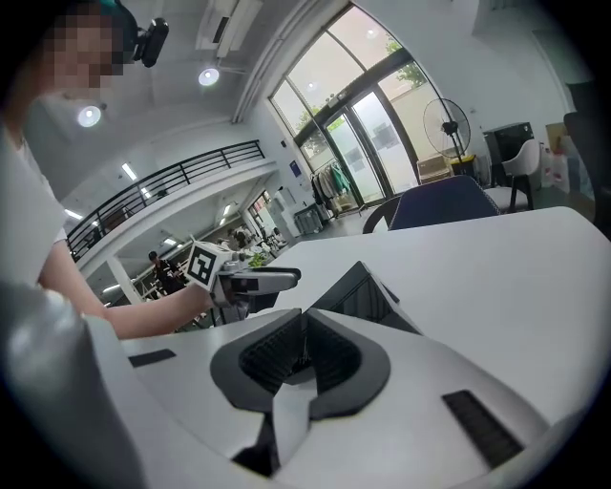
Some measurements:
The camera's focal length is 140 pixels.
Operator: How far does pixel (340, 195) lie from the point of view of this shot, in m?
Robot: 3.398 m
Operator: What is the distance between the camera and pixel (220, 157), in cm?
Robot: 369.6 cm
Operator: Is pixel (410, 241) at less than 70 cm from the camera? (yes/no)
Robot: yes
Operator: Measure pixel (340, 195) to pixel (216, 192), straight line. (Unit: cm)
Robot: 326.5 cm
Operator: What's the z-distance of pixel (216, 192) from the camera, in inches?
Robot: 135.5 in
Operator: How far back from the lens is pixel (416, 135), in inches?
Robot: 78.6 in
